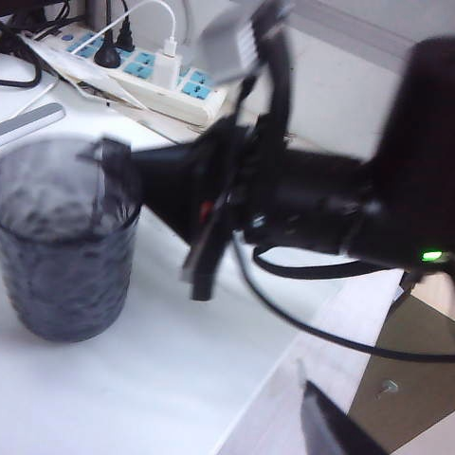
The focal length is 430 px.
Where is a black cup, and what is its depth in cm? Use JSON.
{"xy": [59, 251], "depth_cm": 19.7}
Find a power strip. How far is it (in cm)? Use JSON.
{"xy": [147, 83], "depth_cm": 57.3}
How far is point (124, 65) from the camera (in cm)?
59.0
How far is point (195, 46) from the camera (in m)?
0.644
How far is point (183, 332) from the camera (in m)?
0.296
